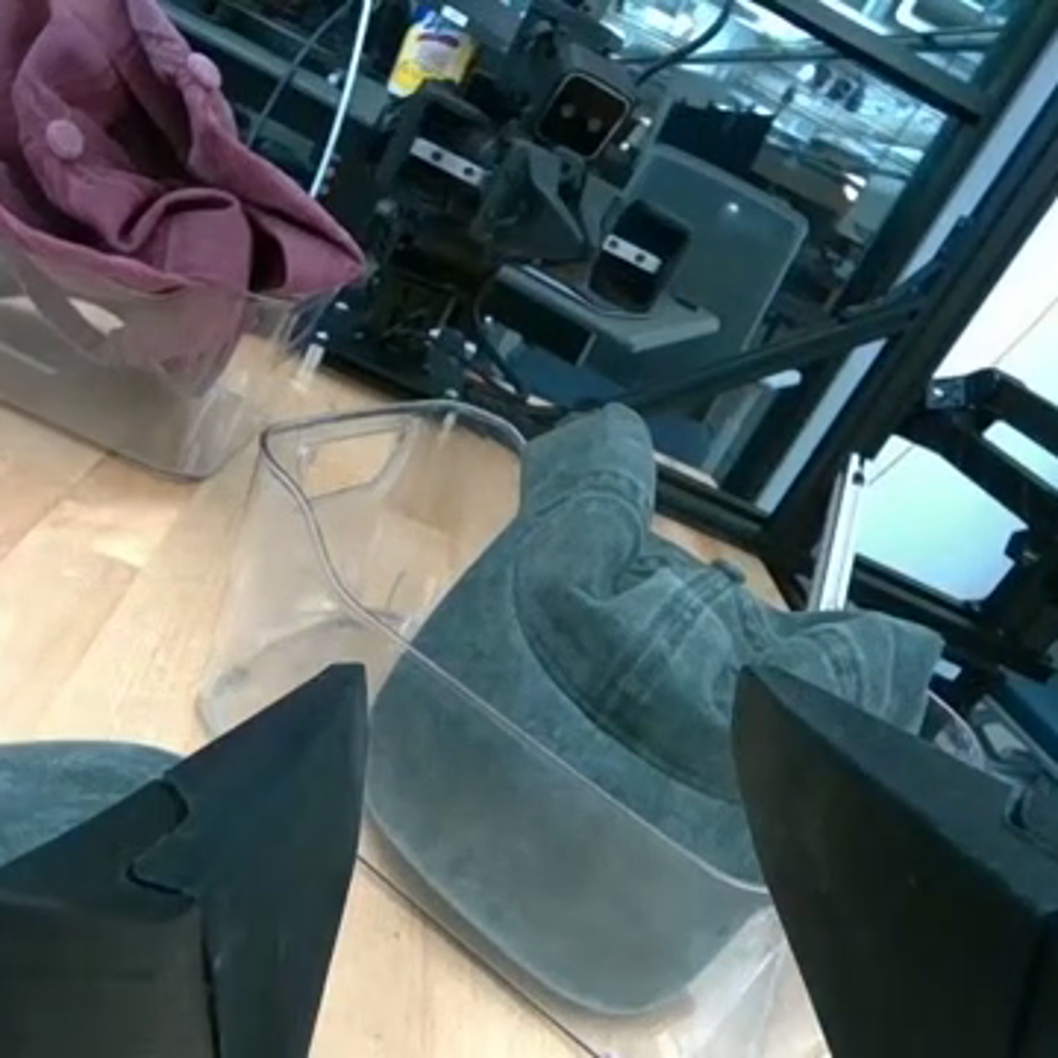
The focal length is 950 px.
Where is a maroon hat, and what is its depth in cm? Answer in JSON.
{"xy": [54, 127], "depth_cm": 43.4}
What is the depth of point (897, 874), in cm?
7.0
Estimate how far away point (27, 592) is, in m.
0.37
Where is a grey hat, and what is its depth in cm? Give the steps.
Pixel: (595, 630)
Edge pixels: (467, 930), (733, 571)
Span in pixels = sqrt((733 - 467)^2 + (930 - 571)^2) = 447 px
Real span: about 16.3 cm
Depth = focal length * real span / span in pixels = 950 * 16.3 / 447 = 34.6 cm
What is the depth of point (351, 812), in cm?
9.7
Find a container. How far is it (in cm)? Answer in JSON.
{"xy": [27, 327], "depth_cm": 46.8}
